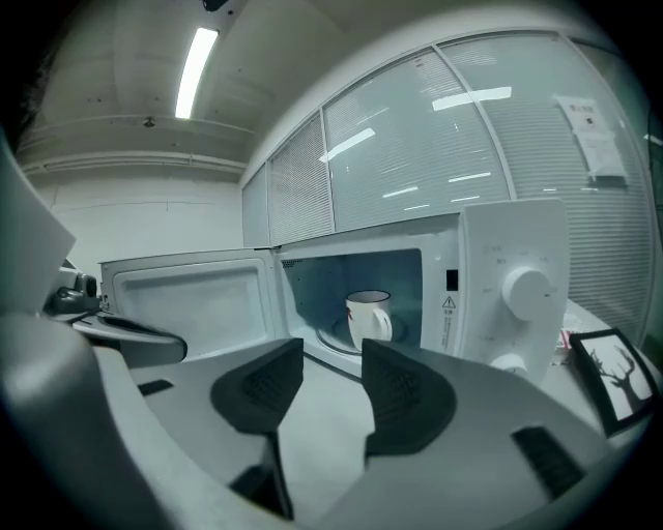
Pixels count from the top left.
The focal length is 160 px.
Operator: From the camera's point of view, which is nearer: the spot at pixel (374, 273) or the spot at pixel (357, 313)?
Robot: The spot at pixel (357, 313) is closest.
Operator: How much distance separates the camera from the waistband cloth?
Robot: I can't spot any waistband cloth.
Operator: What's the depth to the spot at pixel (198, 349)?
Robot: I'd say 0.220 m.
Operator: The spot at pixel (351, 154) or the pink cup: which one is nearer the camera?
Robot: I'd need a view that shows the pink cup, and this one doesn't.
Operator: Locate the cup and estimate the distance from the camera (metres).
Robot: (368, 317), 0.225 m
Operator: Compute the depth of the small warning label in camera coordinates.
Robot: The camera is 0.140 m from the small warning label.
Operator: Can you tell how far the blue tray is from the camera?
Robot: I don't see a blue tray.
